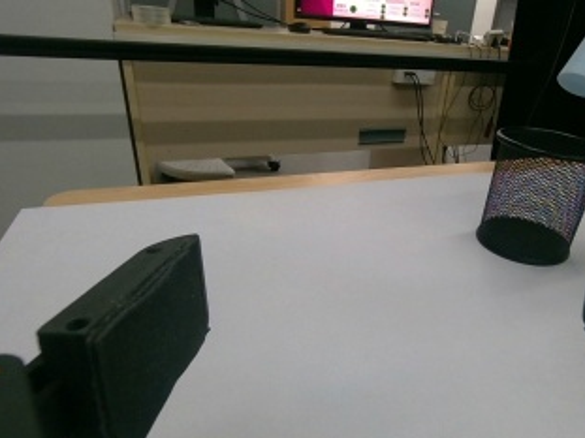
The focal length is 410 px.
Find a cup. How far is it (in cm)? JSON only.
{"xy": [550, 160], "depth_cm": 31.1}
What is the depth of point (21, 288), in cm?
26.7
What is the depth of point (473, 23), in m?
3.83
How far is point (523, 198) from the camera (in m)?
0.33
